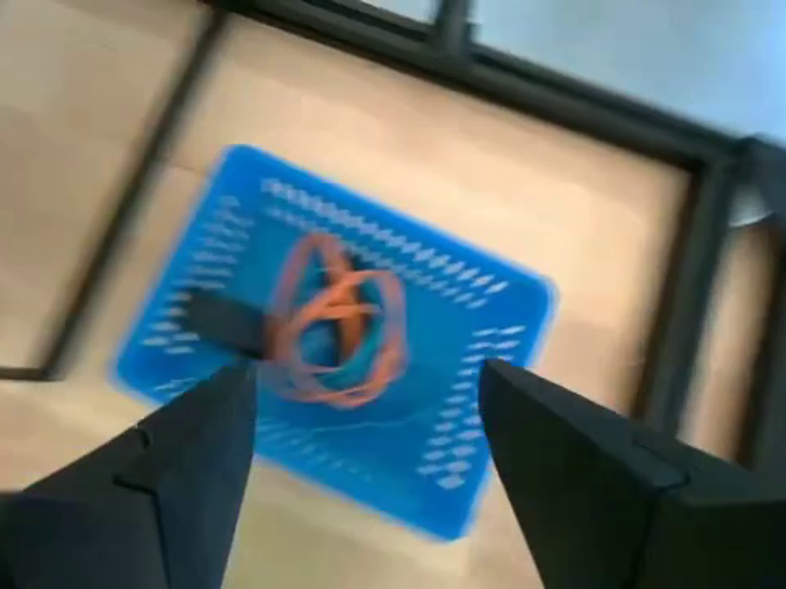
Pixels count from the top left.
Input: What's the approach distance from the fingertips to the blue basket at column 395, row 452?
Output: 0.116m in the pointing direction.
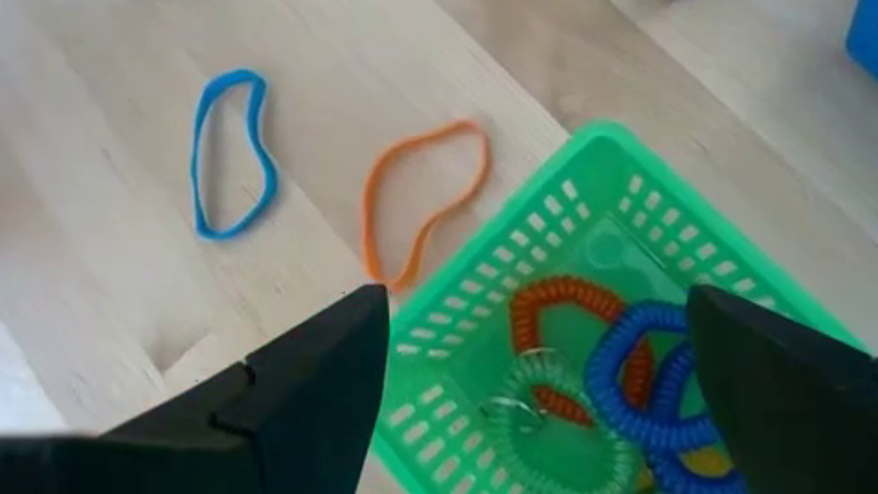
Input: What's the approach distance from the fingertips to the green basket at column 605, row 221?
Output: 0.105m in the pointing direction.
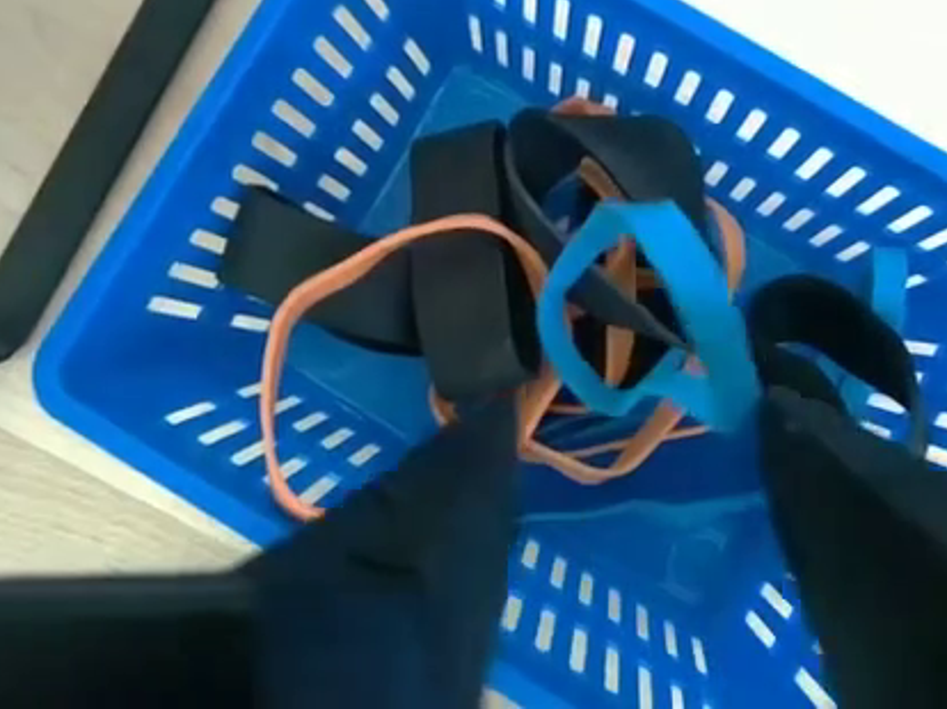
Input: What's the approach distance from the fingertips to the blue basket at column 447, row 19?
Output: 0.078m in the pointing direction.
